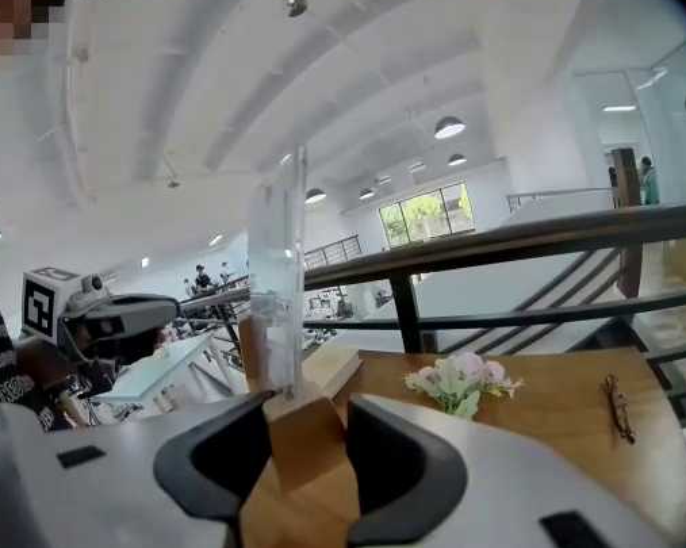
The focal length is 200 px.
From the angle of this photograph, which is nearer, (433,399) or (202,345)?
(433,399)

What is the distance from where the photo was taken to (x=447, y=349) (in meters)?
2.080

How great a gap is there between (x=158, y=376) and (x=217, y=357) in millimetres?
546

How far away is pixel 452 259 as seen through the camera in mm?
492

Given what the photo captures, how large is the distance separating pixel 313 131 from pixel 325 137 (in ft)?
1.454

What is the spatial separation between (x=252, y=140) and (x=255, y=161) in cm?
77.3

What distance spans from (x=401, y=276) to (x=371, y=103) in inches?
184.44

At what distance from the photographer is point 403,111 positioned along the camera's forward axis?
13.188ft

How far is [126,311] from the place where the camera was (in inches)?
5.42

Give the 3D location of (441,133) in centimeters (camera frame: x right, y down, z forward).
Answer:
(167.6, -232.5, 295.1)

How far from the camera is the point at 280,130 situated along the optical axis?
3.679m

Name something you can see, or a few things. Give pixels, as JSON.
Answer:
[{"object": "block", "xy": [306, 443]}, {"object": "clear holder", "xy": [276, 282]}]

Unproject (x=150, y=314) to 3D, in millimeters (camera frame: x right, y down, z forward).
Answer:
(-202, 40, 158)

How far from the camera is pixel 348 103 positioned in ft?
11.317

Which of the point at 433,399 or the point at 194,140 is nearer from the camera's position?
the point at 433,399

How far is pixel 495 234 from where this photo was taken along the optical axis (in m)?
0.426

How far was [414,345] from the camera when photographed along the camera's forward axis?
0.623m

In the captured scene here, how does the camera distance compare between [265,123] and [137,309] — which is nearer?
[137,309]
